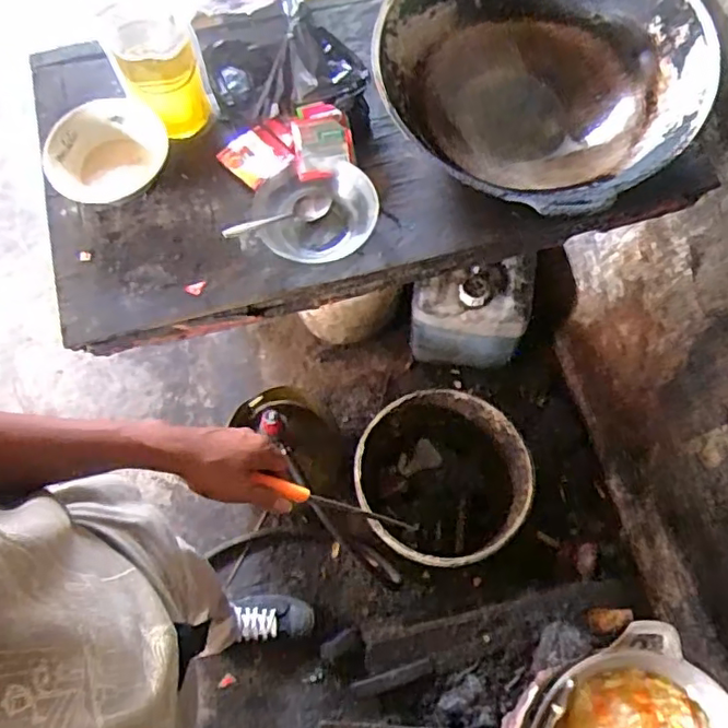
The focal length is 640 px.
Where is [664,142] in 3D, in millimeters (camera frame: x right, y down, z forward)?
(368, -272, 782)

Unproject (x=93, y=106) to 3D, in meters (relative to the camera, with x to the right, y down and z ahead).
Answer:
(-0.354, -0.337, 0.835)

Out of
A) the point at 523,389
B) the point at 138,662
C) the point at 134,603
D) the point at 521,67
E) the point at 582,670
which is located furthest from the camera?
the point at 523,389

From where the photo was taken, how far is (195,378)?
150.6cm

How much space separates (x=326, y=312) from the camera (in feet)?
4.635

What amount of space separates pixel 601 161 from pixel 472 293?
47.7 cm

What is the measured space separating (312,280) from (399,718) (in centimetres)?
58.6

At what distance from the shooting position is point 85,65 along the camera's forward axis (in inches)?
36.05

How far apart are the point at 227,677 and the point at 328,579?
276mm

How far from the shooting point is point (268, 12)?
0.949 m

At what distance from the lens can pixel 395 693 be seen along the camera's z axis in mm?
858

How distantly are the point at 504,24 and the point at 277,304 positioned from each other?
53.0cm

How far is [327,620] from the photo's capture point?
1.332 meters

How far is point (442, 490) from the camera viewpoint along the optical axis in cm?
139.5

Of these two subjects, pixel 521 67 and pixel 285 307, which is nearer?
pixel 285 307

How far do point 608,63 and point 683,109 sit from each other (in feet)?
0.543

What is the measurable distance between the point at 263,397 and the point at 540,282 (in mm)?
754

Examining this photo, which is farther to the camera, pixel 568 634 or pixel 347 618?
pixel 347 618

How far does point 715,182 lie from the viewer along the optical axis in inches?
35.69

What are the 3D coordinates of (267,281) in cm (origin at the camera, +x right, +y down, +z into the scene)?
(-12.4, -10.6, 81.9)

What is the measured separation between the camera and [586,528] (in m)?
1.384

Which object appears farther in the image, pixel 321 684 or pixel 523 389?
pixel 523 389

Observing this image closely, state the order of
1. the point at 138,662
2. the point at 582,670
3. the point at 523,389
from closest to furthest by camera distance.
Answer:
1. the point at 138,662
2. the point at 582,670
3. the point at 523,389
